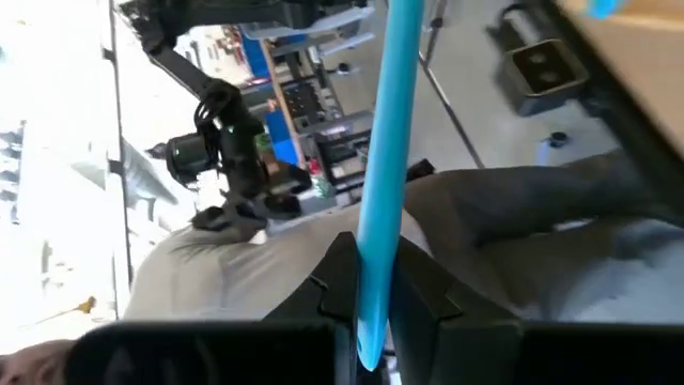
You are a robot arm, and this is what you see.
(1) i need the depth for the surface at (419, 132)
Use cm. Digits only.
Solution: 281.5
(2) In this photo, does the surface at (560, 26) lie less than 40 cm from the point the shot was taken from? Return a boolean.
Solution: true
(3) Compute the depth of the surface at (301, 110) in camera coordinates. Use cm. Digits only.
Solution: 365.9
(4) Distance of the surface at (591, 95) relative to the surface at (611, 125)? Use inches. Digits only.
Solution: 1.0
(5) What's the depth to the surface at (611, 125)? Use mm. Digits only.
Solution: 249
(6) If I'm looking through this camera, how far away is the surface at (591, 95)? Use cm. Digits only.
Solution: 25.0
